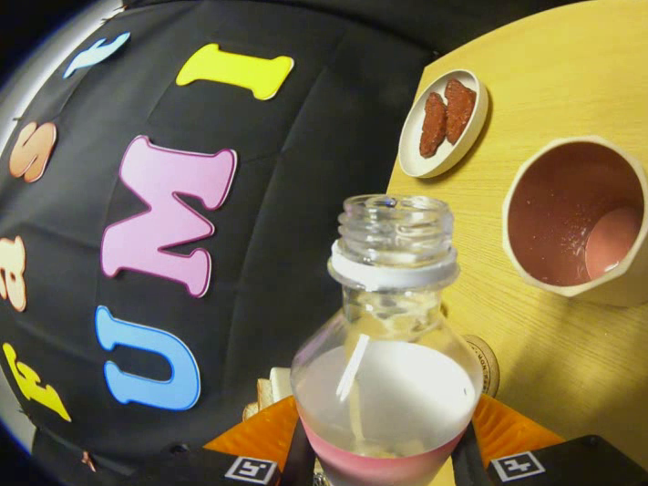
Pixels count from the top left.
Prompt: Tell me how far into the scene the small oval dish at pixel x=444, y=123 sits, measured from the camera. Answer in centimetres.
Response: ~41.5cm

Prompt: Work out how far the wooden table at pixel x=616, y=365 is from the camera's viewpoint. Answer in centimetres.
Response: ~10.9cm

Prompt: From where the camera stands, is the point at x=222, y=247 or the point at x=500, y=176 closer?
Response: the point at x=500, y=176

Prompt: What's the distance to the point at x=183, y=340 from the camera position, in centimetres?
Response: ~61.3cm

